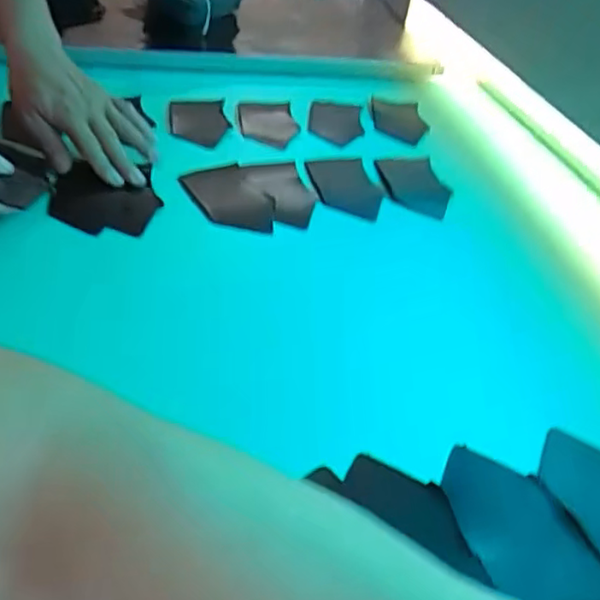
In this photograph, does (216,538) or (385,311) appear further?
(385,311)

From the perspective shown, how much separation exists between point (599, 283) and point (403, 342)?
10.30 inches

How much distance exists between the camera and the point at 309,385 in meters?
0.768

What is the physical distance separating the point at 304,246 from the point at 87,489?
51.0 cm

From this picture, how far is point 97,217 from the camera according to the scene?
620mm

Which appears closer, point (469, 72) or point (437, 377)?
point (437, 377)

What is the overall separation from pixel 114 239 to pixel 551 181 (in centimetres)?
76.1

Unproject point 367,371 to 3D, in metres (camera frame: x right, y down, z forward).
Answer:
(0.082, 0.087, 0.768)

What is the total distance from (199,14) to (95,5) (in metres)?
0.208

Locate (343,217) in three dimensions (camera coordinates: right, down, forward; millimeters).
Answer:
(46, -88, 678)

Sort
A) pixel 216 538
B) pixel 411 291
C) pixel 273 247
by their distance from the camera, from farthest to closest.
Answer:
1. pixel 411 291
2. pixel 273 247
3. pixel 216 538

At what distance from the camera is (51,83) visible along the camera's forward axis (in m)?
0.666

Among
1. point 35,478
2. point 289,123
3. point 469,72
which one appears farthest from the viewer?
point 469,72

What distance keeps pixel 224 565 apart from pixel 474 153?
771mm

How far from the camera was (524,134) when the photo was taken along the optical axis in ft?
3.475

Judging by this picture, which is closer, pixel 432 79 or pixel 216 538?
pixel 216 538

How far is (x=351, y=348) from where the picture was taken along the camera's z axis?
0.753 m

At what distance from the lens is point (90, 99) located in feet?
2.258

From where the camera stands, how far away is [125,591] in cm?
18.9

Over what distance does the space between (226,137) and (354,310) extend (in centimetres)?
27.7

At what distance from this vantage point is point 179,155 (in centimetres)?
75.1

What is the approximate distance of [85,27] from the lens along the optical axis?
1020 mm

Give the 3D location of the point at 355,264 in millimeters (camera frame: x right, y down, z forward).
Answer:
(61, -39, 702)
